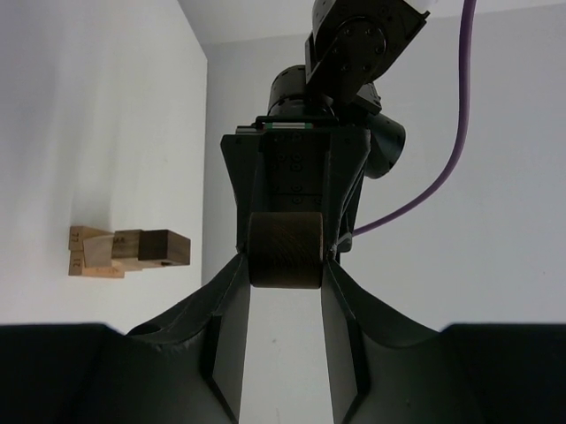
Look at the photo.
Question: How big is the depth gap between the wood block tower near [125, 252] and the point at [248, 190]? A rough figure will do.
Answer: Approx. 7 in.

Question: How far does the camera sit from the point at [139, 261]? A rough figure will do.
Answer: Approx. 13 in.

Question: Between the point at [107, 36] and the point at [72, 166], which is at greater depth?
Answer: The point at [107, 36].

